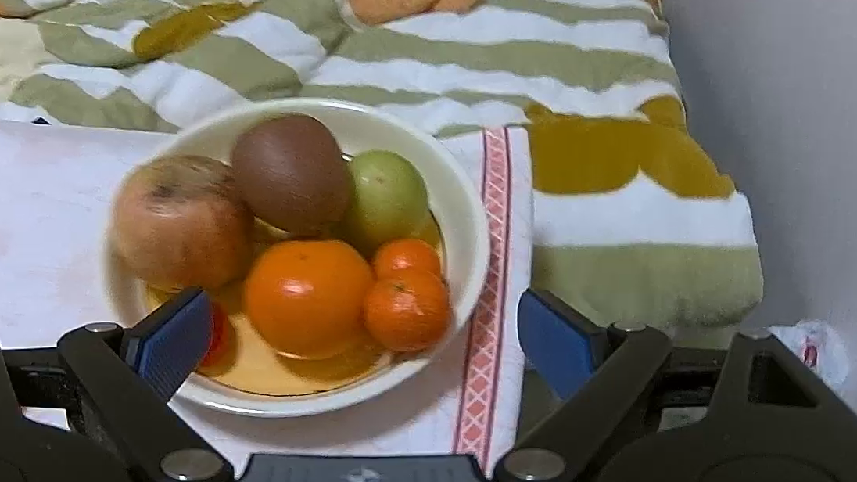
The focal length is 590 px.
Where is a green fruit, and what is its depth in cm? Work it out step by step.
Position in the image: (389, 197)
Edges: (382, 244), (393, 152)
Size in pixels = sqrt((393 - 382)**2 + (244 - 152)**2) = 93 px
True size ~ 4.5 cm
Distance = focal length * true size / size in pixels = 590 * 4.5 / 93 = 28.5 cm
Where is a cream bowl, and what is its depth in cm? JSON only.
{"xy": [475, 217], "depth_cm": 28.7}
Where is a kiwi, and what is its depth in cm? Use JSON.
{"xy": [291, 174], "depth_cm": 25.3}
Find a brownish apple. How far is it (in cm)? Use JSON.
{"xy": [183, 232], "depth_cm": 24.8}
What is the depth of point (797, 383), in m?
0.07
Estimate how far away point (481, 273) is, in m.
0.26
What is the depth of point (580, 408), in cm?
6.9
